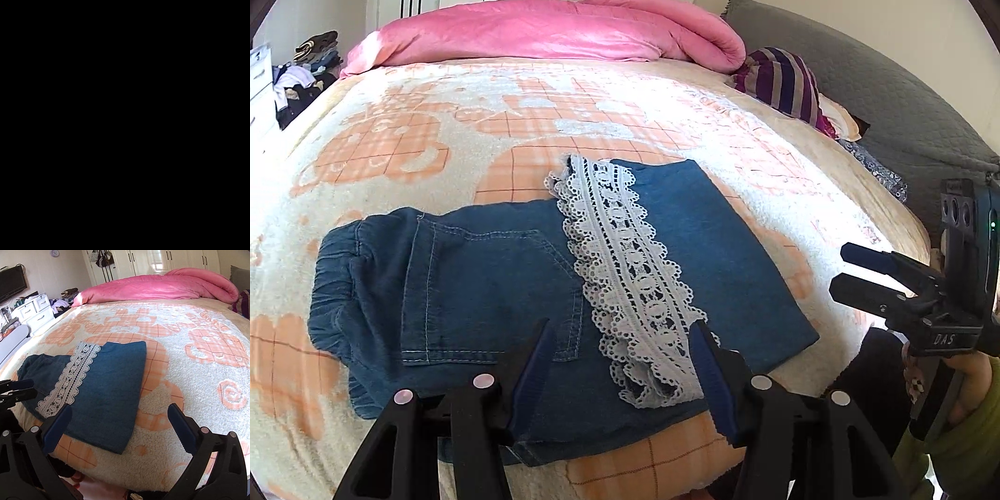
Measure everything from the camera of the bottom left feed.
(1) So how far away from us is the blanket seen at 205,369 in this picture (inches)?
Solution: 8.1 in, roughly.
(2) What is the depth value of pixel 179,463 (inches)?
Solution: Maybe 4.5 in.
(3) Tell me the distance from the camera to pixel 117,294. Measure in inches.
Solution: The depth is 28.2 in.
(4) I'd like to know the distance between pixel 179,463 and the blanket seen at 205,369. Measure in inches.
Solution: Around 7.3 in.
(5) Pixel 54,290 and pixel 146,447: which of them is farther from the lens?
Solution: Pixel 54,290 is the farther one.
(6) Compare the depth of pixel 202,305 and pixel 66,314; which is closer to the camera?
Solution: Should be pixel 202,305.
